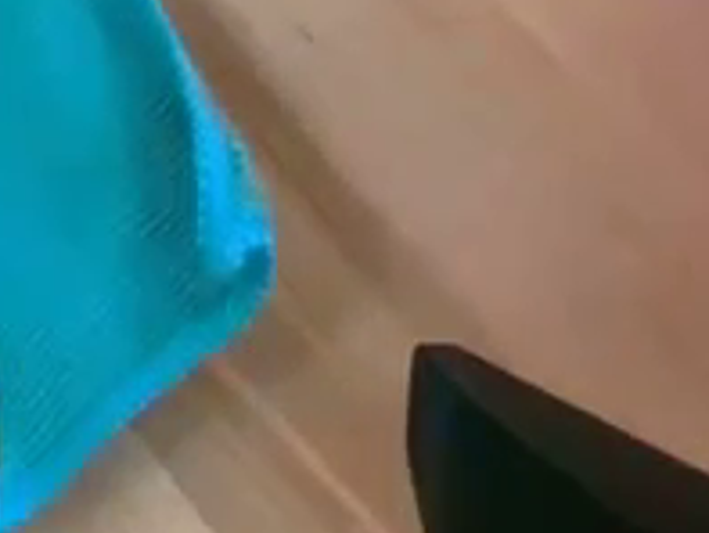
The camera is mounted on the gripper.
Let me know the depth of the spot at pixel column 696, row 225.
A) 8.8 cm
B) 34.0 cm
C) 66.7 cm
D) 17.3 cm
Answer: D
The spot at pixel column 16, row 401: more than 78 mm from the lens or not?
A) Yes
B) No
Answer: A
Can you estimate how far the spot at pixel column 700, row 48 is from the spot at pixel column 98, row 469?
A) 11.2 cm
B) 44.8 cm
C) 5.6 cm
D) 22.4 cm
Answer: A
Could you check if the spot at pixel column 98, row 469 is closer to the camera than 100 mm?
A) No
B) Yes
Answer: A
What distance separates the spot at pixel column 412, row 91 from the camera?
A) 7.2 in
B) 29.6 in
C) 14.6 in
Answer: A
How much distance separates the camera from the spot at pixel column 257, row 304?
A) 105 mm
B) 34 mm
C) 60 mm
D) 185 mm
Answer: D
